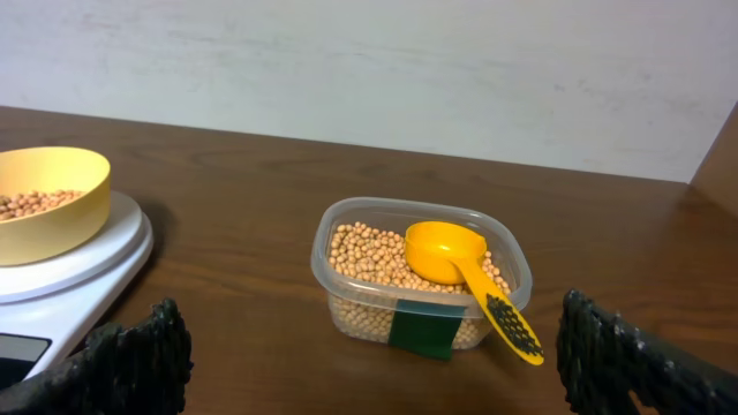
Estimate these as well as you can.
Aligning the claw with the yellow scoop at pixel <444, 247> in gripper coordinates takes 2.6 in right and 3.6 in down.
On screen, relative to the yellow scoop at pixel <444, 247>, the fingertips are lower.
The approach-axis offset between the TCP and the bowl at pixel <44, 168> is 9.1 in.
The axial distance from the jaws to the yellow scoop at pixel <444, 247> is 7.9 in.
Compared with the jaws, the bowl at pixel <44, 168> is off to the left.
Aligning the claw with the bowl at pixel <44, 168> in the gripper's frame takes 11.0 in left and 1.3 in down.
